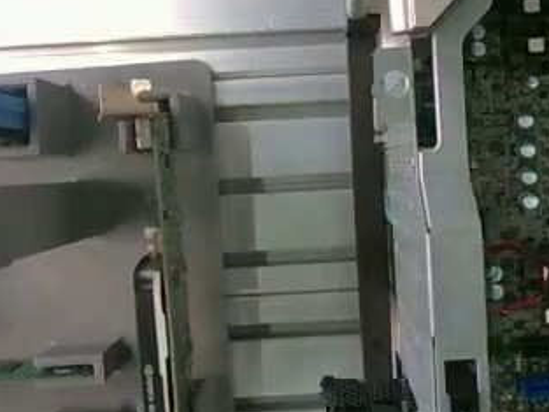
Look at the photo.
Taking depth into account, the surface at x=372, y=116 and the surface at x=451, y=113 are 5 inches apart.
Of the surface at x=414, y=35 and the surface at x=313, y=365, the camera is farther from the surface at x=313, y=365.
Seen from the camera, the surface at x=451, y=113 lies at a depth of 9 inches.
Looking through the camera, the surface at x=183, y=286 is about 13 inches away.
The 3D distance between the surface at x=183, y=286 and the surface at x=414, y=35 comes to 7 inches.
